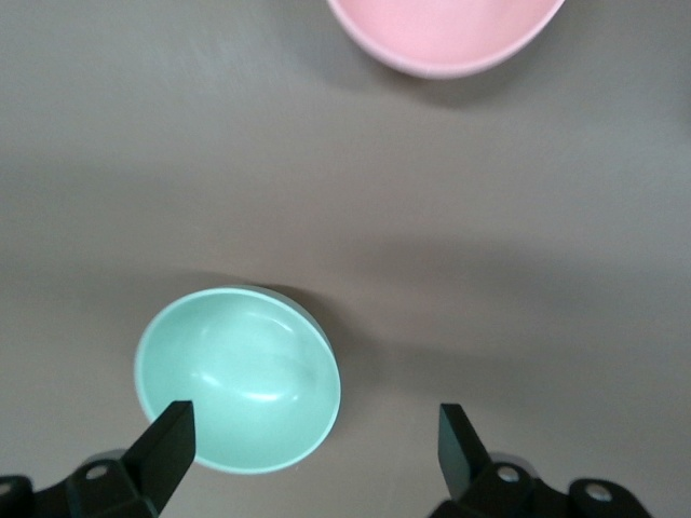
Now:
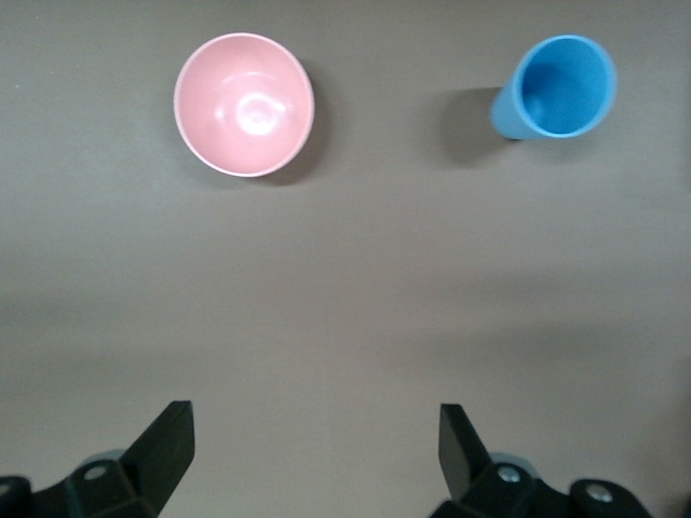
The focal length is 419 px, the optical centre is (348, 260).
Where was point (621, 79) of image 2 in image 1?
out of view
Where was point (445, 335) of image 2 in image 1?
[612, 399]
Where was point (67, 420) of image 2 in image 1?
[21, 381]
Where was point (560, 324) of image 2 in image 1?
out of view
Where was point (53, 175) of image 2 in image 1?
out of view
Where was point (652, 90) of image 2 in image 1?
out of view
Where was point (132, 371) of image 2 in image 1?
[129, 338]
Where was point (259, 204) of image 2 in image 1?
[394, 129]
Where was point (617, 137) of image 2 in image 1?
out of view
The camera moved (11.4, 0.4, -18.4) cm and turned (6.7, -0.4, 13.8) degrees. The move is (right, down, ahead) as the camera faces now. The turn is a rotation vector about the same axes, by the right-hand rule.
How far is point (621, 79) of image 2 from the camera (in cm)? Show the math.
Same point in image 1: out of view, so can't triangulate
Depth by eye ≈ 44.7 cm
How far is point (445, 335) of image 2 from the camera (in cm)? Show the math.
Same point in image 1: (612, 399)
Lens distortion: small
With the camera's turn undone = (612, 399) rotated by (-6.7, 0.4, -13.8) degrees = (659, 384)
Parallax in x = 659 − 445 = 214 px
Pixels from centre = 659 − 348 = 311 px
Depth = (focal length × move right − pixels from centre × move ahead) / parallax = (419 × 11.4 − 311 × (-18.4)) / 214 = (4776.6 − (-5722.4)) / 214 = 10499 / 214 = 49.1 cm
